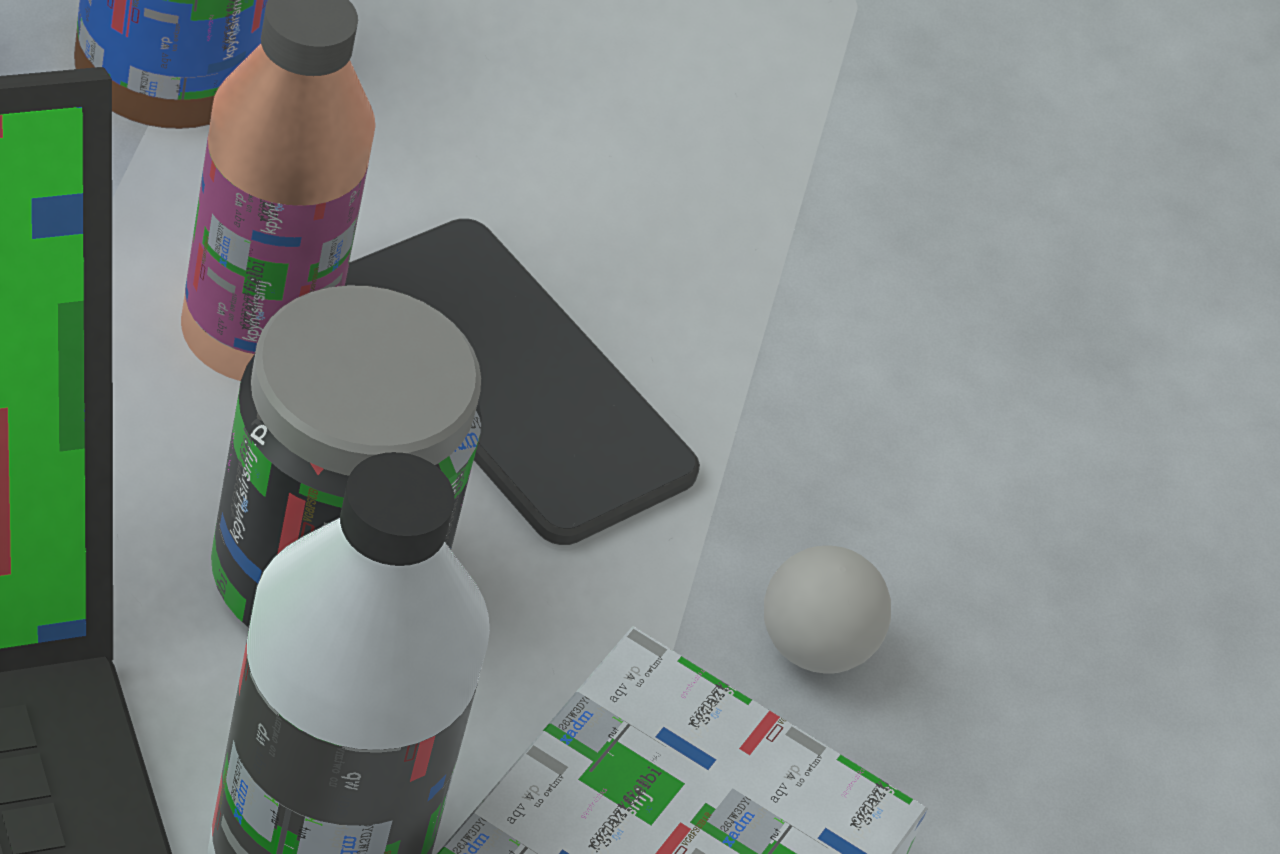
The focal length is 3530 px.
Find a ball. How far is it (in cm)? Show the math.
Position in the image: (827, 609)
Edges: (764, 610), (890, 610)
Size in pixels = 890 - 764 = 126 px
True size ~ 4.2 cm
Depth = focal length * true size / size in pixels = 3530 * 4.2 / 126 = 117.7 cm
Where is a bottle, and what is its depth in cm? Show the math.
Position in the image: (277, 180)
Edges: (202, 176), (360, 201)
Size in pixels = sqrt((360 - 202)**2 + (201 - 176)**2) = 160 px
True size ~ 5.3 cm
Depth = focal length * true size / size in pixels = 3530 * 5.3 / 160 = 116.9 cm
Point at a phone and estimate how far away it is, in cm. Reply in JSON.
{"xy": [538, 387], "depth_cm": 123.9}
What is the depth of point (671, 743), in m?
1.099
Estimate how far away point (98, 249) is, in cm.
105.0
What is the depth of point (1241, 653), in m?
1.233
